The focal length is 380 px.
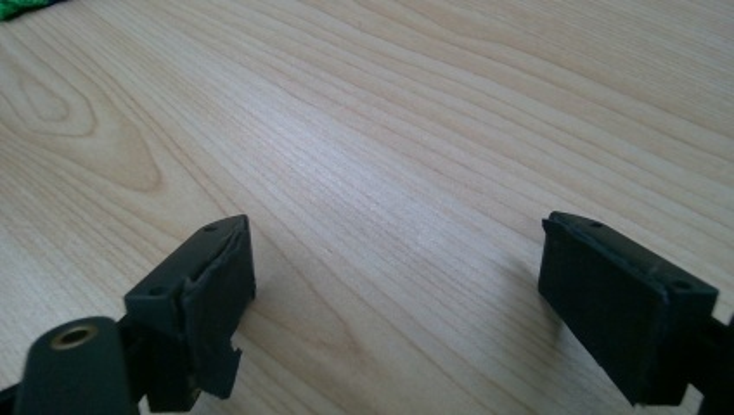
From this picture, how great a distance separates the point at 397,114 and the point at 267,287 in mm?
74

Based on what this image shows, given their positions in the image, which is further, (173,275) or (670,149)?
(670,149)

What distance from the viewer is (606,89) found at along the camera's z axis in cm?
14.0

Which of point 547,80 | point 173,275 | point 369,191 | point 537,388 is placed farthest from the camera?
point 547,80

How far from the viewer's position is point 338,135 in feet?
0.428

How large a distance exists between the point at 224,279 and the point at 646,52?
17.6 cm

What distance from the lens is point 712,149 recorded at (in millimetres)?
127

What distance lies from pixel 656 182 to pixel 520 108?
0.163 ft

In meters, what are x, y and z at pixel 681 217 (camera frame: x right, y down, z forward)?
(0.097, 0.003, 0.115)

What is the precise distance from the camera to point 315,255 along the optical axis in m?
0.110

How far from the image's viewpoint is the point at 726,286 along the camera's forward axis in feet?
0.344

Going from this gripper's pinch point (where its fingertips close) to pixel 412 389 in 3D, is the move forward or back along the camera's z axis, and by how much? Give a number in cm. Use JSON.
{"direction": "back", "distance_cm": 1.9}

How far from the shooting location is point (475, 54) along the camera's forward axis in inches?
5.87

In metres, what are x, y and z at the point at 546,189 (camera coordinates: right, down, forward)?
(0.057, -0.006, 0.120)

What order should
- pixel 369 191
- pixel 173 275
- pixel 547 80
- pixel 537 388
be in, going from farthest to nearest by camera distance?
pixel 547 80 → pixel 369 191 → pixel 537 388 → pixel 173 275

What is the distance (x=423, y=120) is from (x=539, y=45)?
0.207ft

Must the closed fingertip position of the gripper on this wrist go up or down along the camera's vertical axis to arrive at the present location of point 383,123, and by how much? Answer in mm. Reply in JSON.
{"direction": "up", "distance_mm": 36}

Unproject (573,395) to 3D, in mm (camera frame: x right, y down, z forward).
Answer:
(51, 46, 92)

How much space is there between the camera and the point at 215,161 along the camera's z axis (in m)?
0.126

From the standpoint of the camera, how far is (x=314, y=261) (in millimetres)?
109

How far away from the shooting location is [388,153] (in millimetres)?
127

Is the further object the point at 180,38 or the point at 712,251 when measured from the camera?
the point at 180,38

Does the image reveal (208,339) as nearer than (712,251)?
Yes

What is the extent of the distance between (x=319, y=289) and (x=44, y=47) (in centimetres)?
15.8

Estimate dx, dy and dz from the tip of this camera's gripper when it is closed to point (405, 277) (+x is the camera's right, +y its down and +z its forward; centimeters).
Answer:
(0.2, 1.3, -0.6)

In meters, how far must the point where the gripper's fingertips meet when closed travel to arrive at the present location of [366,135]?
0.037

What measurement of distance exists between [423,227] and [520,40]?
3.77 inches
